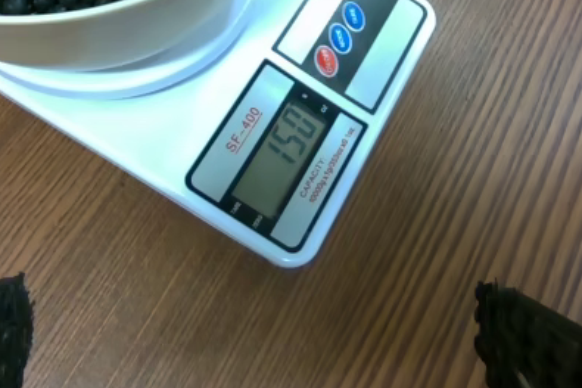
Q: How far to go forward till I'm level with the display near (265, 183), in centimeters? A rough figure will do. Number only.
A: 10
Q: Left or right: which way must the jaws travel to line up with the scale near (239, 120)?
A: left
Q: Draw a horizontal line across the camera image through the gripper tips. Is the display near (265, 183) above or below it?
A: above
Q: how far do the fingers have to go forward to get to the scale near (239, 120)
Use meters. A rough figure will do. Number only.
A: 0.12
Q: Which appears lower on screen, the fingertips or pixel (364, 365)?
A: pixel (364, 365)
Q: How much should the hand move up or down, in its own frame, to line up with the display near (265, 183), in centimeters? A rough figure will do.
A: down by 3
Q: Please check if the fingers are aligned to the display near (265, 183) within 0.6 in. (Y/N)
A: N
